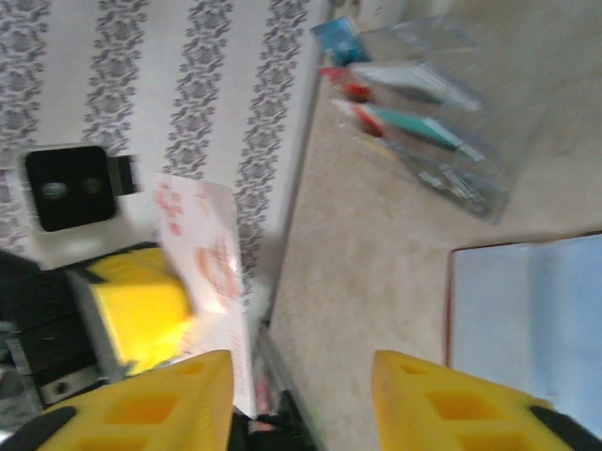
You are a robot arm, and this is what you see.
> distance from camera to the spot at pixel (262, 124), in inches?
27.6
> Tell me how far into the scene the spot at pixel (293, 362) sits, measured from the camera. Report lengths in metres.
0.566
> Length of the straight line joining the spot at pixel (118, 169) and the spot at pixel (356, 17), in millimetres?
363
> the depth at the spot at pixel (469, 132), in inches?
9.0
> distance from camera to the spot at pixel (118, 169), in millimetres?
202
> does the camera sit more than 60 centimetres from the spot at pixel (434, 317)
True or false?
false
